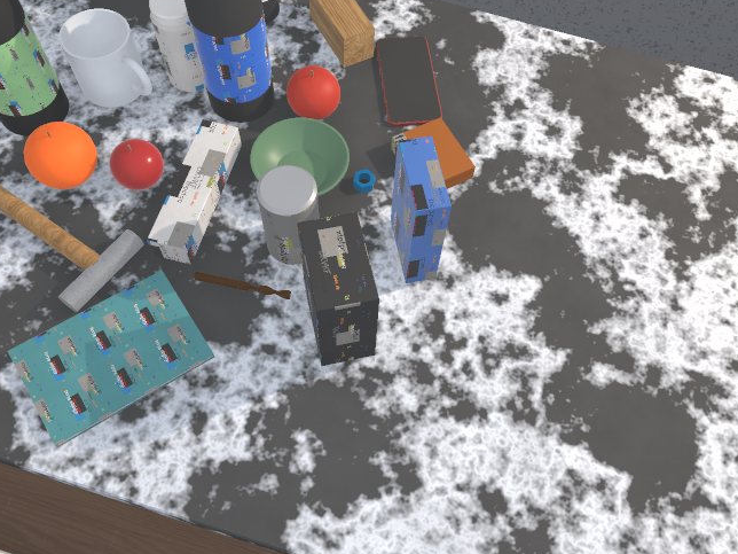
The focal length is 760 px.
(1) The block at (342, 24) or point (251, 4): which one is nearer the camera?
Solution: Looks like point (251, 4).
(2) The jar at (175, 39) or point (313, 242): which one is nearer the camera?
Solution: Looks like point (313, 242).
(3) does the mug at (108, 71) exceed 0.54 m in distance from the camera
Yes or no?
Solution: Yes.
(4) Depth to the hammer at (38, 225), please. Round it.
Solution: Looks like 0.92 m.
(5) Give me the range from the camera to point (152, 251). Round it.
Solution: About 0.92 m.
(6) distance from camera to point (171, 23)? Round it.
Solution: Close to 0.93 m.
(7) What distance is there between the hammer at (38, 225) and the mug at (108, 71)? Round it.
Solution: The distance is about 0.22 m.
